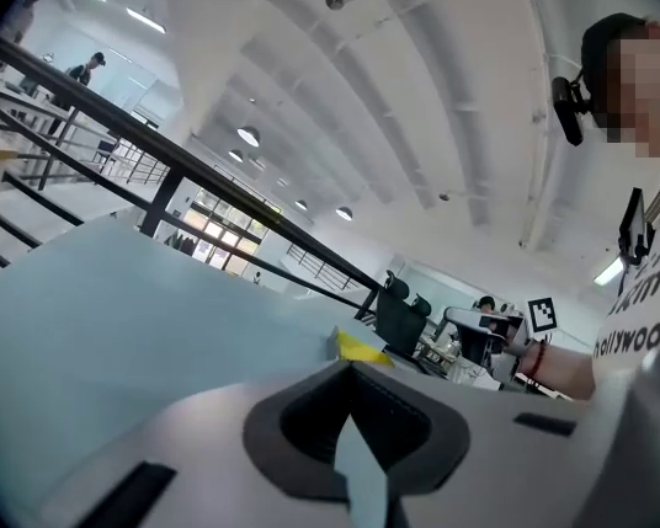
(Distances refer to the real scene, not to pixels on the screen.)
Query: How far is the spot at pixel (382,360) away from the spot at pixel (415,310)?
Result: Roughly 1266 mm
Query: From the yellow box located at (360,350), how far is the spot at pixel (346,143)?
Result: Roughly 4588 mm
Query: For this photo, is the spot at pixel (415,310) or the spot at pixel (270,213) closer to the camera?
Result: The spot at pixel (270,213)
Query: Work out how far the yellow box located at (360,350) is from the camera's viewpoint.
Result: Roughly 540 mm
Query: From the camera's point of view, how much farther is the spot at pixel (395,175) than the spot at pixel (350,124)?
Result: Roughly 790 mm
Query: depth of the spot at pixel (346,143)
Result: Roughly 3923 mm
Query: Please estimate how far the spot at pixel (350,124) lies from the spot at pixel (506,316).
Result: Roughly 4344 mm
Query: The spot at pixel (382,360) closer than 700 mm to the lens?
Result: Yes
